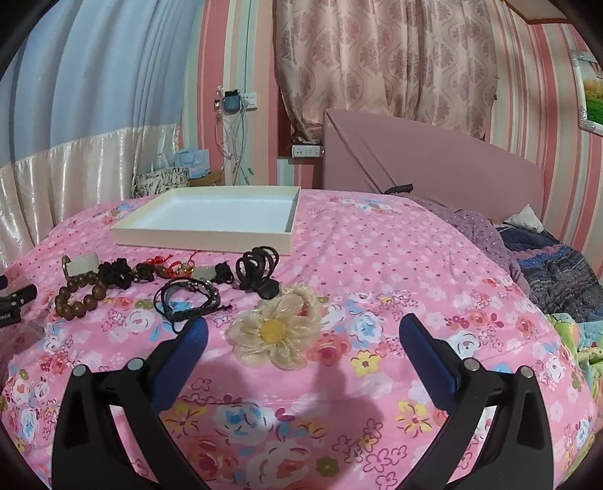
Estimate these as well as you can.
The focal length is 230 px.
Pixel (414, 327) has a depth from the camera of 90mm.
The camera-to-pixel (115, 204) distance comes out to 513mm.
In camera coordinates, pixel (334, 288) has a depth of 248mm.
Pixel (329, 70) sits 883mm from the camera.
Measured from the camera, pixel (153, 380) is 55mm away.
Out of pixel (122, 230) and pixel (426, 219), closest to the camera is pixel (122, 230).
